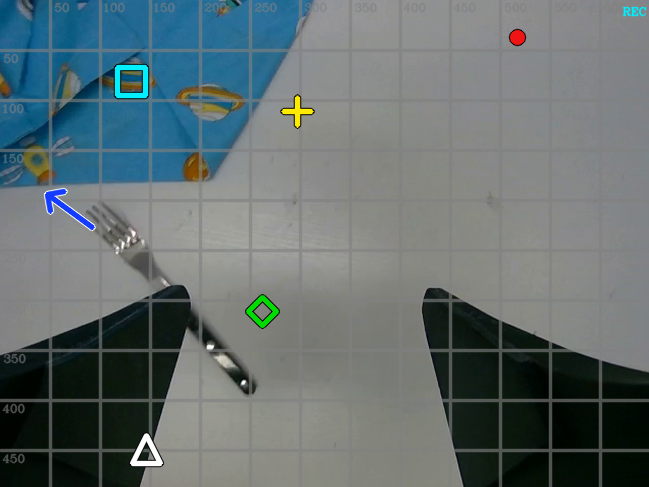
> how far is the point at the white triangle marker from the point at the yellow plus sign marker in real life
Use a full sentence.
In the real scene, the point at the yellow plus sign marker and the point at the white triangle marker are separated by 32.2 centimetres, point to point.
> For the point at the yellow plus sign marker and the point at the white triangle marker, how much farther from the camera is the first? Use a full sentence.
The difference in camera distance, the point at the yellow plus sign marker minus the point at the white triangle marker, is 25.9 centimetres.
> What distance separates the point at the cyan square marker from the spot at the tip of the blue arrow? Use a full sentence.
The Euclidean distance from the point at the cyan square marker to the spot at the tip of the blue arrow measures 12.7 centimetres.
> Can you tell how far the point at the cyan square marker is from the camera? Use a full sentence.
The range from the camera to the point at the cyan square marker is 36.2 centimetres.
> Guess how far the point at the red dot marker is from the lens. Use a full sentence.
The depth of the point at the red dot marker is 39.9 centimetres.
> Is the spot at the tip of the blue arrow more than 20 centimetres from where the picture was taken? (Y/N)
Y
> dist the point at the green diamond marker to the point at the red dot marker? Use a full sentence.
The estimated distance from the point at the red dot marker to the point at the green diamond marker is 37.5 centimetres.
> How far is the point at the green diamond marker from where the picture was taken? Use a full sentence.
Relative to the camera, the point at the green diamond marker sits at a depth of 36.2 centimetres.
